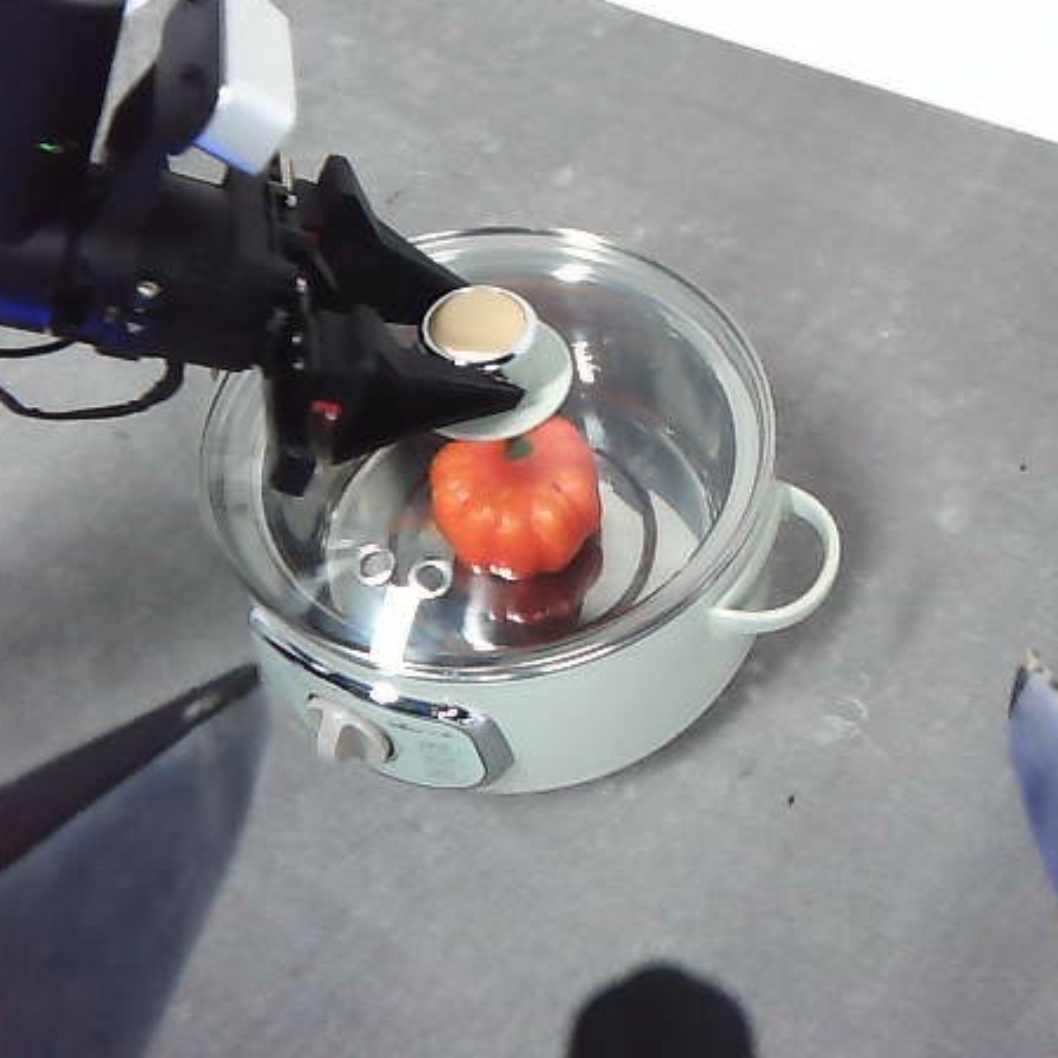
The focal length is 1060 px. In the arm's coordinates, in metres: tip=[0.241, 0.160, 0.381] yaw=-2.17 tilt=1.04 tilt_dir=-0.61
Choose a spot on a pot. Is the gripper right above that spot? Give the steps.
Pot: at (625, 708)
Where the gripper would land: below the image
Gap right in the image ≈ 0.000 m
Gap up in the image ≈ 0.136 m
Image right, in the arm's axes = (cos(yaw), sin(yaw)) = (cos(-2.17), sin(-2.17)) = (-0.564, -0.826)
Image up, in the arm's axes = (-sin(yaw), cos(yaw)) = (0.826, -0.564)
Move = gap right · image right + gap up · image up = 0.000 · (-0.564, -0.826) + 0.136 · (0.826, -0.564) = (0.112, -0.077) m
New position = tip + move = (0.241, 0.160) + (0.112, -0.077) = (0.353, 0.083) m
Length of the move = √(0.112² + (-0.077)²) = 0.136 m
Lined up (within 0.02 m)? 0.136 ≥ 0.02, so no
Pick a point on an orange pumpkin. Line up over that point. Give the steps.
Orange pumpkin: at (512, 505)
Where the gripper would land: below the image
Gap right in the image ≈ -0.051 m
Gap up in the image ≈ 0.220 m
Image right, in the arm's axes = (cos(yaw), sin(yaw)) = (cos(-2.17), sin(-2.17)) = (-0.564, -0.826)
Image up, in the arm's axes = (-sin(yaw), cos(yaw)) = (0.826, -0.564)
Move = gap right · image right + gap up · image up = -0.051 · (-0.564, -0.826) + 0.220 · (0.826, -0.564) = (0.210, -0.082) m
New position = tip + move = (0.241, 0.160) + (0.210, -0.082) = (0.451, 0.078) m
Length of the move = √(0.210² + (-0.082)²) = 0.225 m
Lined up already (within 0.02 m)? 0.225 ≥ 0.02, so no
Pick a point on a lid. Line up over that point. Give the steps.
Lid: at (672, 378)
Where the gripper would land: below the image
Gap right in the image ≈ 0.021 m
Gap up in the image ≈ 0.304 m
Image right, in the arm's axes = (cos(yaw), sin(yaw)) = (cos(-2.17), sin(-2.17)) = (-0.564, -0.826)
Image up, in the arm's axes = (-sin(yaw), cos(yaw)) = (0.826, -0.564)
Move = gap right · image right + gap up · image up = 0.021 · (-0.564, -0.826) + 0.304 · (0.826, -0.564) = (0.239, -0.189) m
New position = tip + move = (0.241, 0.160) + (0.239, -0.189) = (0.480, -0.029) m
Length of the move = √(0.239² + (-0.189)²) = 0.305 m
Lined up already (within 0.02 m)? 0.305 ≥ 0.02, so no
